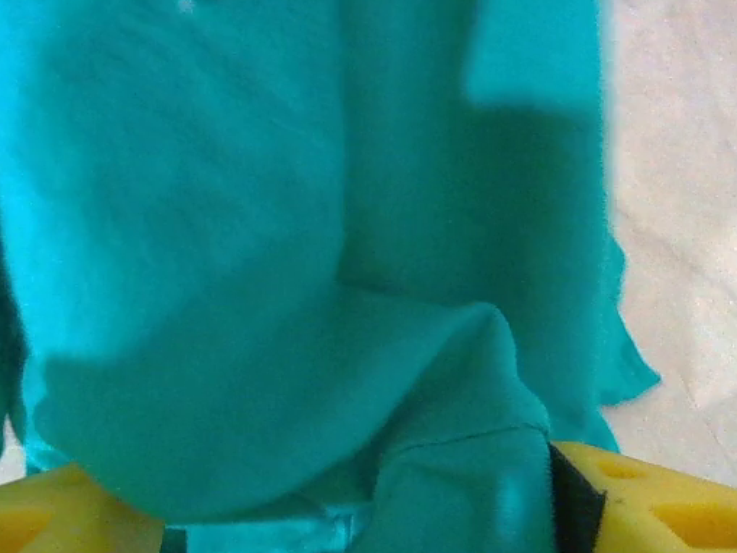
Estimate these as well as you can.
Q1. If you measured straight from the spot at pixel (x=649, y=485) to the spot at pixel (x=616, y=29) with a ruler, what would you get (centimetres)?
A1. 35.7 cm or so.

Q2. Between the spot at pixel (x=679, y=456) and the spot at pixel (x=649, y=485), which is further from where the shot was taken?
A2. I'd go with the spot at pixel (x=679, y=456).

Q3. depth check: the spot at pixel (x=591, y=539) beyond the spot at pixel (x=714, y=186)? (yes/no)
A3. No.

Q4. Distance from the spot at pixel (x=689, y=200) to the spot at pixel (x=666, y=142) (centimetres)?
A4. roughly 3.8 cm

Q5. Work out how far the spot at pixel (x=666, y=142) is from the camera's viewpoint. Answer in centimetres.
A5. 33.9 cm from the camera.

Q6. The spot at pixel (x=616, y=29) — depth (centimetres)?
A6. Roughly 35.9 cm from the viewpoint.

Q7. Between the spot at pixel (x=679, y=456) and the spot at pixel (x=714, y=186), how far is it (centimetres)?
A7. roughly 15.9 cm

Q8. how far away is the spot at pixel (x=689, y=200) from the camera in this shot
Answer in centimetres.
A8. The camera is 33.0 cm from the spot at pixel (x=689, y=200).

